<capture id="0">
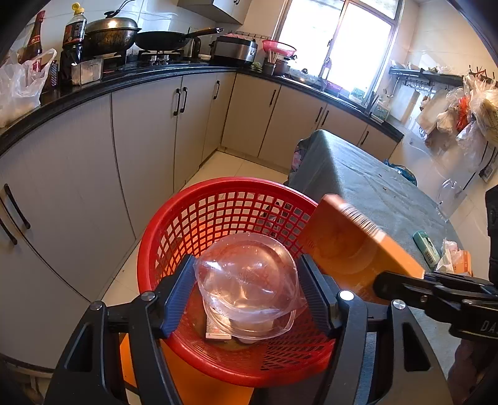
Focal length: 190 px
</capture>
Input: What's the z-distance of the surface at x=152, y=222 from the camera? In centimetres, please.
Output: 14.7 cm
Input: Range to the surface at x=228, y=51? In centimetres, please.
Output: 108.0 cm
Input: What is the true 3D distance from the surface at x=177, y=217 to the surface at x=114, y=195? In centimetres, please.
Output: 54.3 cm
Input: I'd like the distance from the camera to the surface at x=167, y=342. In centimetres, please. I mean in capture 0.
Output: 8.6 cm
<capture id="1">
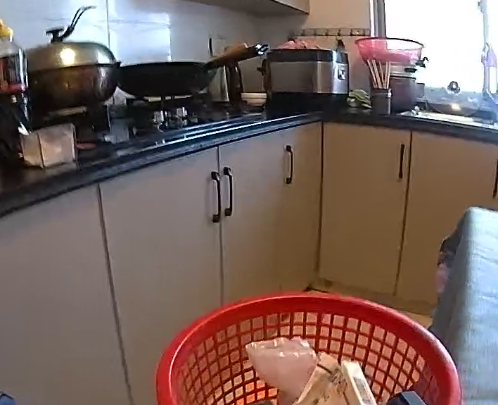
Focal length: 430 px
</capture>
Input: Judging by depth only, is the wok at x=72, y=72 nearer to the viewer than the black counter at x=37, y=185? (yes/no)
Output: no
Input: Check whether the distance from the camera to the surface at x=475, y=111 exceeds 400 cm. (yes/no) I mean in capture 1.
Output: no
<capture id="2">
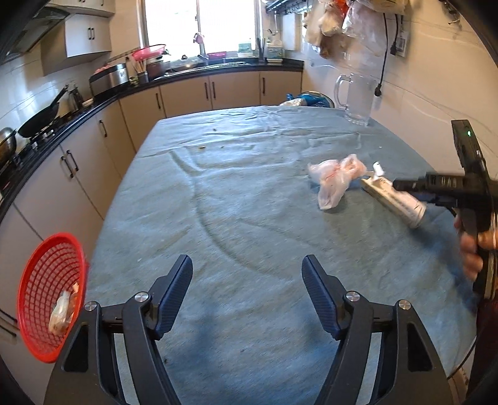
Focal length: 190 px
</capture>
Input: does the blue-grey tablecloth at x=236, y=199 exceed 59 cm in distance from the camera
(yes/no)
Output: no
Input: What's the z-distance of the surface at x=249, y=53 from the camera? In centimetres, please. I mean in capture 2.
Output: 141.8 cm
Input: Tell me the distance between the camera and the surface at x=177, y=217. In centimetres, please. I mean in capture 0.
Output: 18.8 cm
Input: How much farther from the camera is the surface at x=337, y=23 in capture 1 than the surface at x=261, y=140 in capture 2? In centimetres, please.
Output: 170.3 cm
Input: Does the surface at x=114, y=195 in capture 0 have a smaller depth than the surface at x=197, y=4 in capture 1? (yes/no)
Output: yes
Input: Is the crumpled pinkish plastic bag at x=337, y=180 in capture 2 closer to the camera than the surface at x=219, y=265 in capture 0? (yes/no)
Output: no
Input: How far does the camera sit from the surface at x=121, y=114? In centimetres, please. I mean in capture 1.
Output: 130.7 cm
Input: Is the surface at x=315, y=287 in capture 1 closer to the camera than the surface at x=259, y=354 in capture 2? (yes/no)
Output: no
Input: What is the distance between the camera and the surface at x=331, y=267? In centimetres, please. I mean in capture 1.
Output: 182.3 cm
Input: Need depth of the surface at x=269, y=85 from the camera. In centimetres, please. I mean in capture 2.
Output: 121.7 cm
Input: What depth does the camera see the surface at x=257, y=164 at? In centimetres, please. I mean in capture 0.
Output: 167.6 cm
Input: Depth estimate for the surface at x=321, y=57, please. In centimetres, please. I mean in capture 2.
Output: 85.2 cm
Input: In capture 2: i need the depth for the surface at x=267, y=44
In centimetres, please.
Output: 126.0 cm
